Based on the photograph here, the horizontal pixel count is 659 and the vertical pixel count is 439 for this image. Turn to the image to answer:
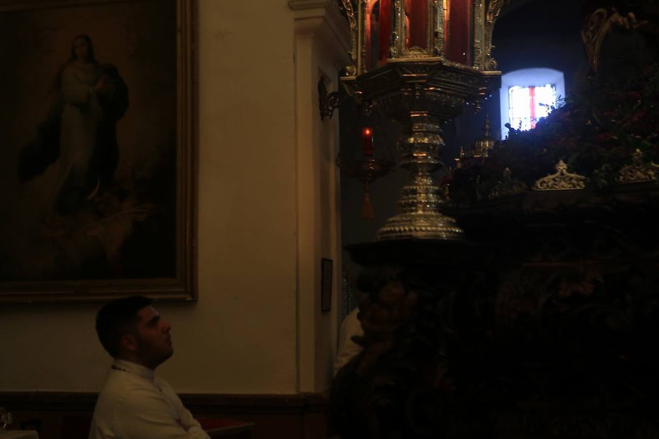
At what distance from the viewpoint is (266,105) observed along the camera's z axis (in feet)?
19.4

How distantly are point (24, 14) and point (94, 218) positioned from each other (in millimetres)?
1420

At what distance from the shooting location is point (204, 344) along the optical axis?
19.2ft

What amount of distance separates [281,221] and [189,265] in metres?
0.61

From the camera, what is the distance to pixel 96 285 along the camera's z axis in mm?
5957

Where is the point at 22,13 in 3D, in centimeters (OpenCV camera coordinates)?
(-196, -132, 630)

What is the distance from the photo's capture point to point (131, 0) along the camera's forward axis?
20.1ft

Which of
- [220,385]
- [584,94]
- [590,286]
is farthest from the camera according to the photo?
[220,385]

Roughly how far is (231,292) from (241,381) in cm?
52

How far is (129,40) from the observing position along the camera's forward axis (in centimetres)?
611

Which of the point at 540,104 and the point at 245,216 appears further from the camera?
the point at 245,216

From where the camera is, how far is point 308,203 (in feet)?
19.1

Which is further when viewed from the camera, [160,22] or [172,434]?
[160,22]

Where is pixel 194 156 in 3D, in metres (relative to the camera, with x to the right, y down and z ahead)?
(-0.81, -0.38, 5.91)

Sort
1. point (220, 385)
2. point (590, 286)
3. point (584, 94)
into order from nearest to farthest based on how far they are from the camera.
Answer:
point (590, 286), point (584, 94), point (220, 385)

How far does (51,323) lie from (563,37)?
10.3 m

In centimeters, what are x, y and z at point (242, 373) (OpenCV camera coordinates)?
(-51, 90, 579)

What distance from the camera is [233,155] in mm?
5932

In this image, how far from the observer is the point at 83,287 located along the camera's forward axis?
19.6ft

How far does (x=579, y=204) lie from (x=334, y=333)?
3258 millimetres

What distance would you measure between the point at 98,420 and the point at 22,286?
2.70 m

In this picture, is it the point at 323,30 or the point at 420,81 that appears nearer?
the point at 420,81

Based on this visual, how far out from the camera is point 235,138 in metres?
5.94
